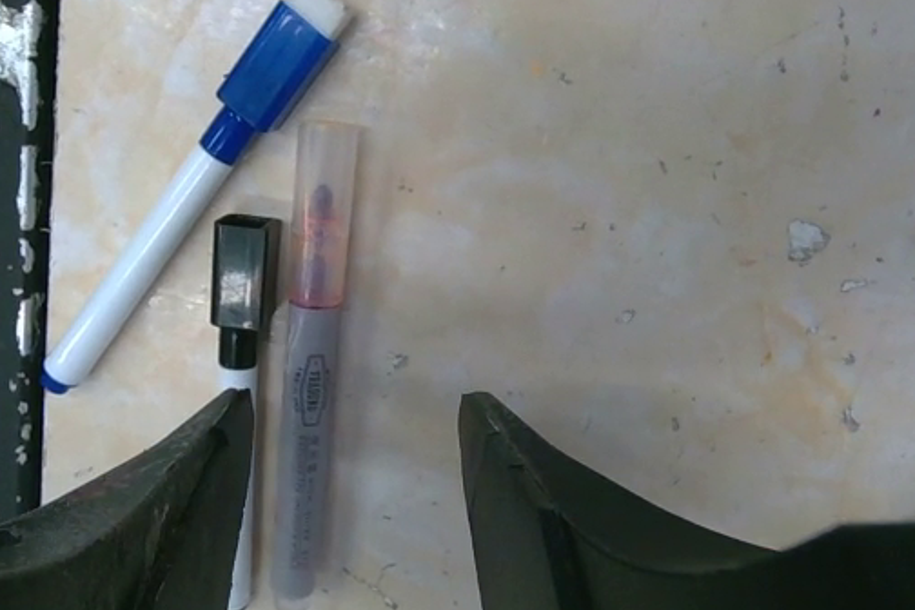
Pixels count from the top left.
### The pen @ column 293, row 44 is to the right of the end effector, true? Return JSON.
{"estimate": false}

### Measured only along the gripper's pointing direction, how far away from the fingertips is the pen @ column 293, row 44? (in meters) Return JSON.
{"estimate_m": 0.046}

